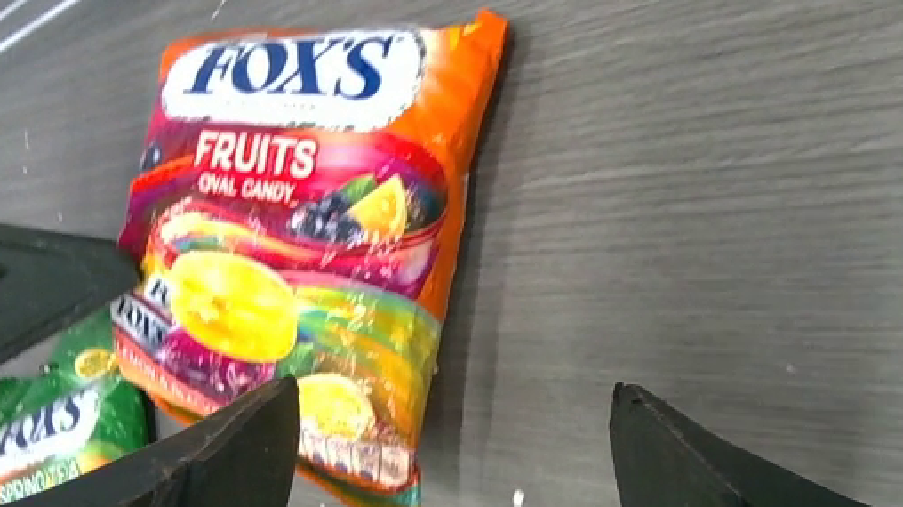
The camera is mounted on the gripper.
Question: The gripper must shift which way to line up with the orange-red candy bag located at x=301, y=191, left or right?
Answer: left

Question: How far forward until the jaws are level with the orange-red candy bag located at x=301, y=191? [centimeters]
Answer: around 7.5 centimeters

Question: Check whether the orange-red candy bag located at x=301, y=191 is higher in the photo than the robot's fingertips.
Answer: yes

